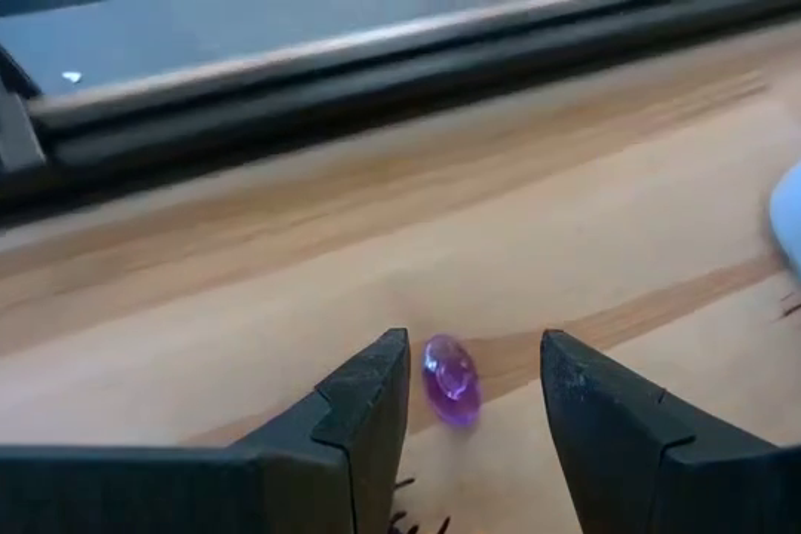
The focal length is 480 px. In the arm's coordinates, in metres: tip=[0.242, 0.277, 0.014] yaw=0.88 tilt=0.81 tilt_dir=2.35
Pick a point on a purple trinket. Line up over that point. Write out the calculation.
Purple trinket: at (451, 380)
Where the gripper would land: (465, 378)
Offset right in the picture ≈ -0.004 m
Offset up in the picture ≈ 0.000 m
Picture right, in the arm's axes = (cos(yaw), sin(yaw)) = (cos(0.88), sin(0.88)) = (0.637, 0.771)
Picture up, in the arm's axes = (-sin(yaw), cos(yaw)) = (-0.771, 0.637)
Move = offset right × picture right + offset up × picture up = -0.004 × (0.637, 0.771) + 0.000 × (-0.771, 0.637) = (-0.003, -0.003) m
Target = tip + move = (0.242, 0.277) + (-0.003, -0.003) = (0.239, 0.274) m
Distance to move = √((-0.003)² + (-0.003)²) = 0.004 m
Lined up already (within 0.02 m)? 0.004 < 0.02, so yes
